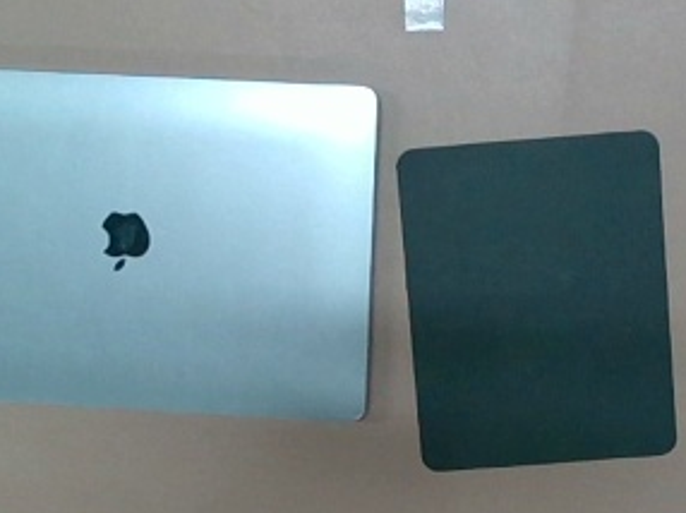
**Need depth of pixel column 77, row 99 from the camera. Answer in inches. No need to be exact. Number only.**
23

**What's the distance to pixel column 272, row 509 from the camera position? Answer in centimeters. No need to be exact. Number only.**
62

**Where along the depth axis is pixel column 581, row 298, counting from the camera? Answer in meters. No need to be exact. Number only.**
0.57

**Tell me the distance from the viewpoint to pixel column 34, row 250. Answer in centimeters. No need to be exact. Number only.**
61

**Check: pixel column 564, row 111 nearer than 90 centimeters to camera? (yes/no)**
Yes.

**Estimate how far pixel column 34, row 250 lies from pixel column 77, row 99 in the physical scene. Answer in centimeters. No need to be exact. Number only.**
10

